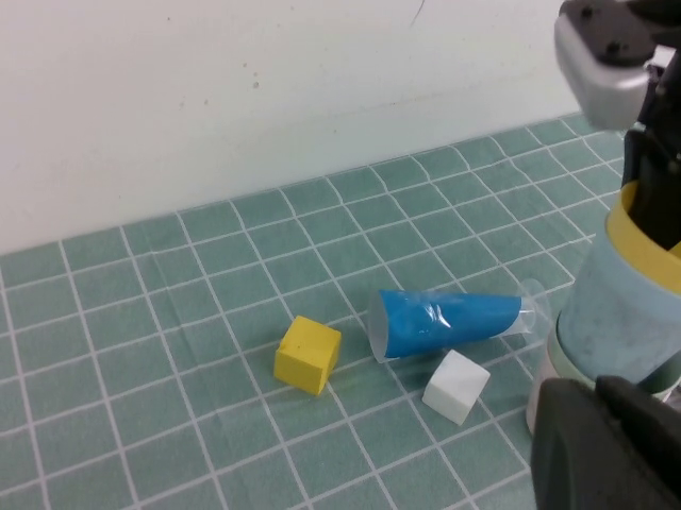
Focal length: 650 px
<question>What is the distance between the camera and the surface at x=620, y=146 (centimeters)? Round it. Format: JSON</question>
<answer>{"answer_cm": 73}</answer>
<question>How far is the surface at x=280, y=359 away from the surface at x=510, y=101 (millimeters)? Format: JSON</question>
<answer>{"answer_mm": 407}</answer>
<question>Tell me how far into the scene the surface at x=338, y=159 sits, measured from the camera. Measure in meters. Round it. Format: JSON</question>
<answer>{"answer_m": 0.63}</answer>
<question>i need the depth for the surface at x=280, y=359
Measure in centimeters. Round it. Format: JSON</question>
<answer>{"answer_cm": 45}</answer>
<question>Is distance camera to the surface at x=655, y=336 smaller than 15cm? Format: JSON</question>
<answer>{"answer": false}</answer>
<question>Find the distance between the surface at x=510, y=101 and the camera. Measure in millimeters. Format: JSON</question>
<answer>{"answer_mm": 693}</answer>
